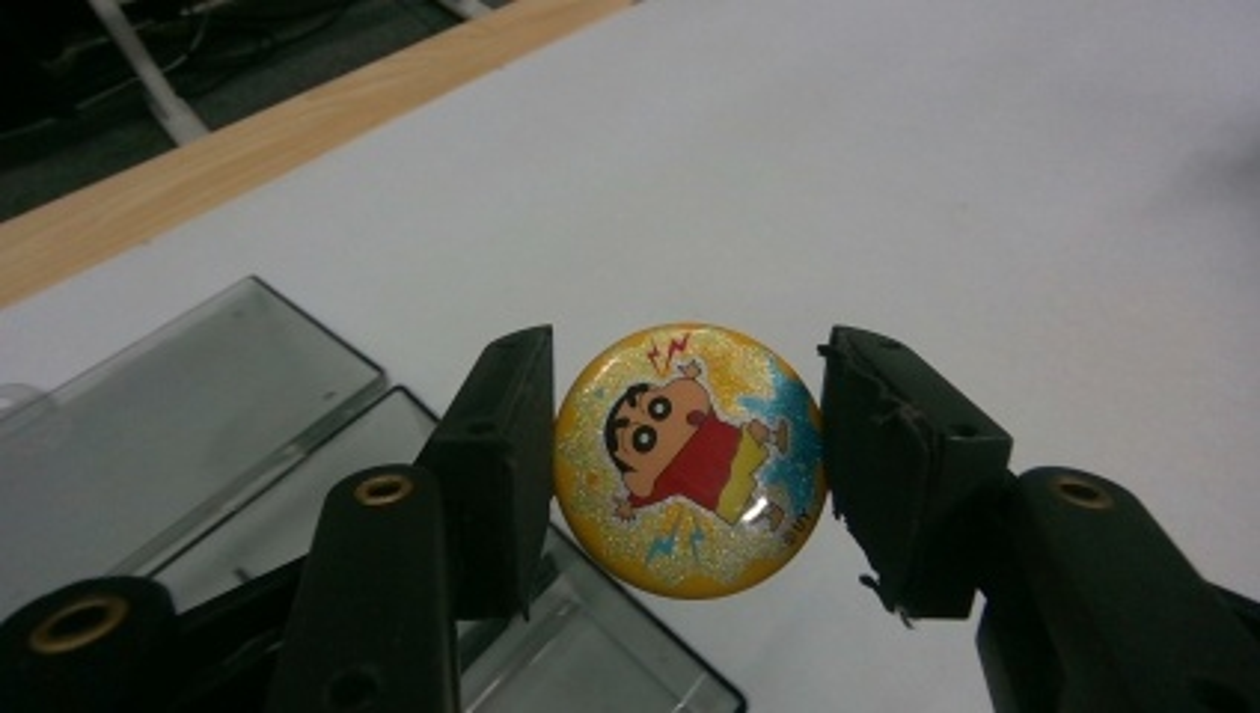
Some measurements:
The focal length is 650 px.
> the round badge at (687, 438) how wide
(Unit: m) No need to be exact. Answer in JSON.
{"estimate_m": 0.04}
